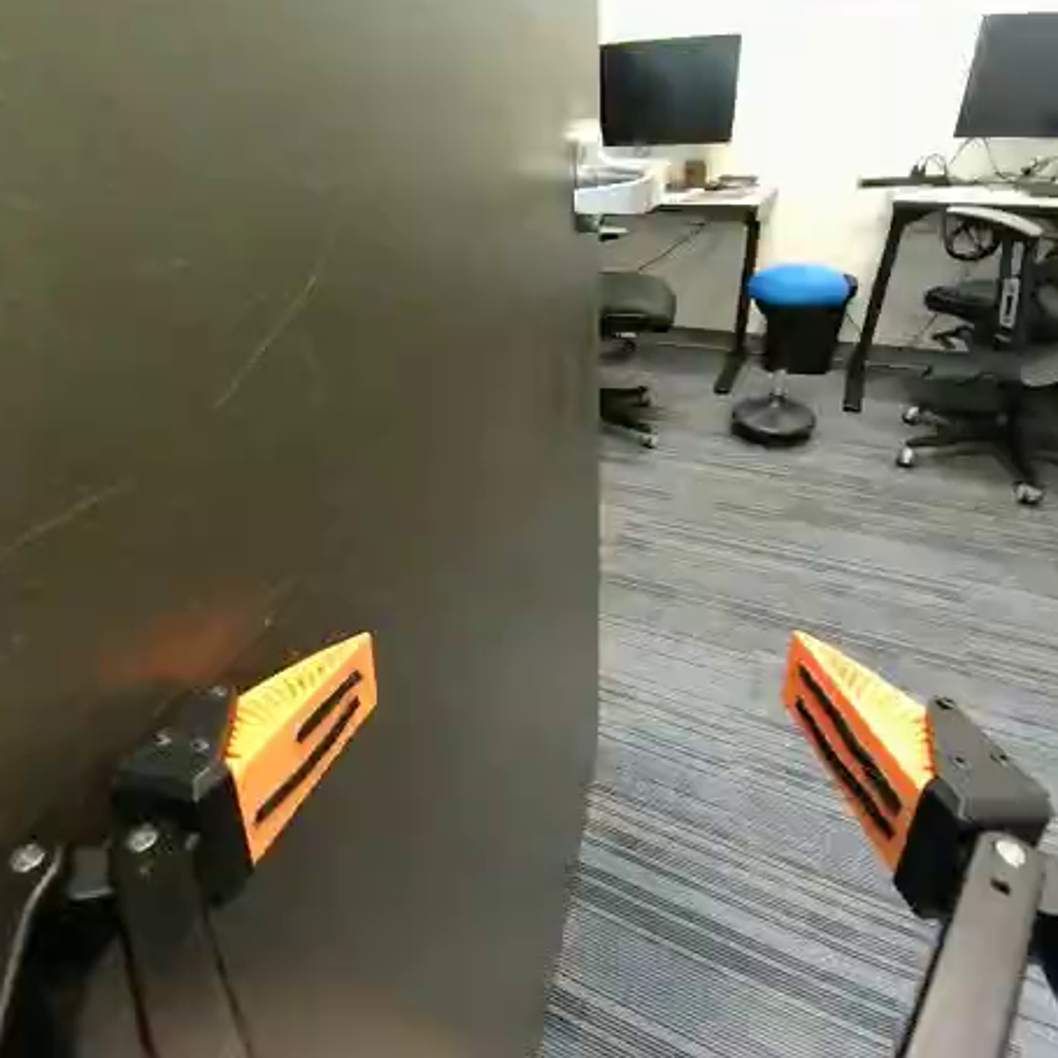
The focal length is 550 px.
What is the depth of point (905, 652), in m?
1.294
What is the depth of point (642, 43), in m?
2.164
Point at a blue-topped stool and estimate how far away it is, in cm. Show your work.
Position in the image: (805, 301)
Opposite edges: (783, 443), (806, 264)
Span in pixels = √((806 − 783)² + (443 − 264)²) = 180 px
True span ≈ 60.4 cm
Depth = focal length × true span / span in pixels = 550 × 60.4 / 180 = 184.6 cm
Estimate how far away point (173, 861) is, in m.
0.102
